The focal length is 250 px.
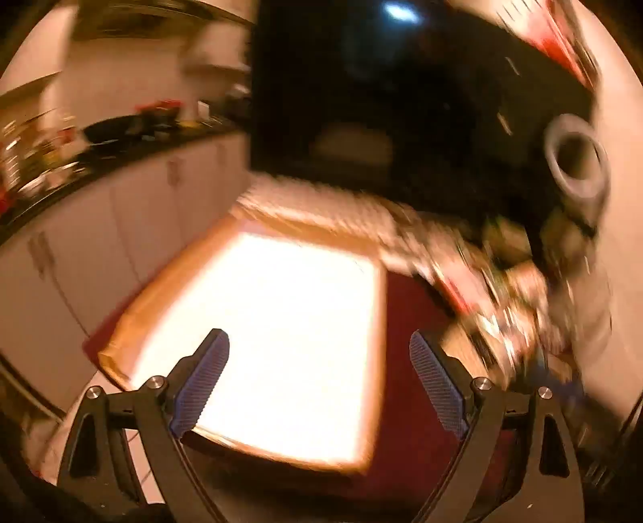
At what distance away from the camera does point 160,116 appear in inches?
34.12

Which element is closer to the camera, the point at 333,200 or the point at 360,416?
the point at 360,416

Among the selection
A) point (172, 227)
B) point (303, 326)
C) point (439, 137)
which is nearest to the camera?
point (303, 326)

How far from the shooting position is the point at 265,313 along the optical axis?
10.47 inches

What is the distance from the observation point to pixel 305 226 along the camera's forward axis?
14.22 inches

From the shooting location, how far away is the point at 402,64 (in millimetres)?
284

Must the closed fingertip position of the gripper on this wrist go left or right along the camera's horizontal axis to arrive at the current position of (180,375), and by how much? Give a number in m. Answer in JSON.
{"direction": "left", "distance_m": 0.047}

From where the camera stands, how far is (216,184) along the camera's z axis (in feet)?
4.283

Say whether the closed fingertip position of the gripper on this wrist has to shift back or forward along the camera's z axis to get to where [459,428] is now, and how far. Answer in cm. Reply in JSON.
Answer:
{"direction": "back", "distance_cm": 7.4}

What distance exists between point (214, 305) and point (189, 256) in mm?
75

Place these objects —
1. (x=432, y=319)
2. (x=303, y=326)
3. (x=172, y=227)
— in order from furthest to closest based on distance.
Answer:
(x=172, y=227) → (x=432, y=319) → (x=303, y=326)

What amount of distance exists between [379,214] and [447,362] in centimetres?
36.9

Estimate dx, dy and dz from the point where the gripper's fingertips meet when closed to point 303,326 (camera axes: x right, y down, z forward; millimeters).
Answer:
(-17, 29, 129)

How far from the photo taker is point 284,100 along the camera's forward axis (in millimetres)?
376

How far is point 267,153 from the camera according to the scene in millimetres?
457

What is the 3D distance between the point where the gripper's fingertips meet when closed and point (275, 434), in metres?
0.114

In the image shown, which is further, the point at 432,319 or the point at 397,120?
the point at 397,120

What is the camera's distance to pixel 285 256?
0.351m

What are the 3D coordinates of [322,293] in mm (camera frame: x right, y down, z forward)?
(4, 33, 304)

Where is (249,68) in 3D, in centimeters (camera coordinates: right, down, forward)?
(-12.9, -36.8, 33.8)

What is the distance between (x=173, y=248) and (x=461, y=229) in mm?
1248

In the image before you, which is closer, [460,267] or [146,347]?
[146,347]

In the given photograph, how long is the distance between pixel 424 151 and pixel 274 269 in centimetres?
32.2

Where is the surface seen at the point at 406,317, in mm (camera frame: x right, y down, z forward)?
(109, 63, 291)

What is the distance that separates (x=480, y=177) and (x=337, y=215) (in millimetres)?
279

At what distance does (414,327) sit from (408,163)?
0.288 m

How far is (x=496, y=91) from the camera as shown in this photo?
24.5cm
